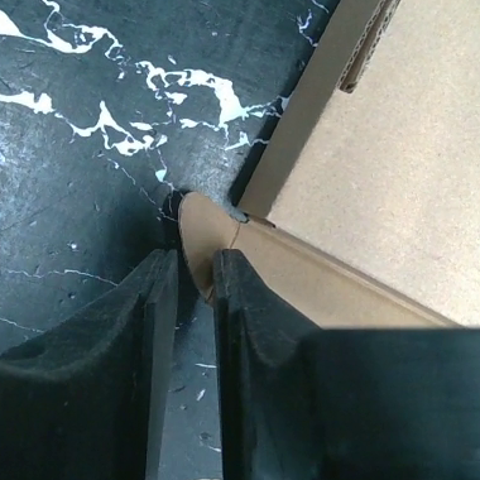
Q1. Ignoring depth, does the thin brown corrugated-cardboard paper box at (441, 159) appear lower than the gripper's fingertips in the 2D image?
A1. Nope.

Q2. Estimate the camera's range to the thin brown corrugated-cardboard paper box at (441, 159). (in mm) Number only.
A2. 137

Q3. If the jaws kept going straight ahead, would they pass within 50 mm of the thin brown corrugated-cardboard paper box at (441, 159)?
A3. Nope.

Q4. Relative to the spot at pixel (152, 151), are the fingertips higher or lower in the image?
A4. Lower.

